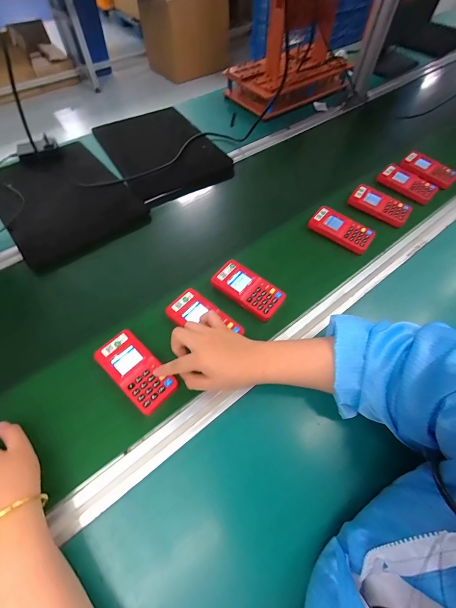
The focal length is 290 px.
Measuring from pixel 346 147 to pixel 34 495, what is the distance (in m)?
1.223

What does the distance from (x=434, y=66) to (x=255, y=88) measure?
1001 mm

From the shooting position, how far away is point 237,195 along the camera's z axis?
46.93 inches

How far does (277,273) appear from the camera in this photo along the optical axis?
1293 millimetres

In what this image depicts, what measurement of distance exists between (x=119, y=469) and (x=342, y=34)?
104.65 inches

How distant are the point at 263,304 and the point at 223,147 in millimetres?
533

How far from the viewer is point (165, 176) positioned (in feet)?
2.218

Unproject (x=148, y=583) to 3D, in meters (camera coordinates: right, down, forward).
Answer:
(-0.086, 0.303, 0.311)

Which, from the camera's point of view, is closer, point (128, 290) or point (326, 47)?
point (128, 290)

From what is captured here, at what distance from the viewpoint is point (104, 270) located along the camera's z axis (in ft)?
1.868

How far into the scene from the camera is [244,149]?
0.753 meters

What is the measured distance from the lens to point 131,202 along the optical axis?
2.120ft

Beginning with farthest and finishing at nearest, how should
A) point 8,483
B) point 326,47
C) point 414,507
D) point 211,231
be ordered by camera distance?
point 211,231, point 326,47, point 8,483, point 414,507

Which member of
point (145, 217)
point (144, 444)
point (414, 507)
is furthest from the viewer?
point (145, 217)

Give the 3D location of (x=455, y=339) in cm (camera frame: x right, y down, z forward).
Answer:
(25.9, 4.1, 32.6)

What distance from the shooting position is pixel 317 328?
480 mm

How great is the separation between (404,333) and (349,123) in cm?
85.5

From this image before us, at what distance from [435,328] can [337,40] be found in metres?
2.433

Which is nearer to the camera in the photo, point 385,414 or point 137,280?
point 385,414

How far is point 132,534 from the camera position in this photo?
1.083ft

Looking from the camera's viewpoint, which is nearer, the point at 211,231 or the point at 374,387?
the point at 374,387

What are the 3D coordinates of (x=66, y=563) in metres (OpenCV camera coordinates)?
(-0.164, 0.265, 0.292)

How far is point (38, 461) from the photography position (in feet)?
1.095
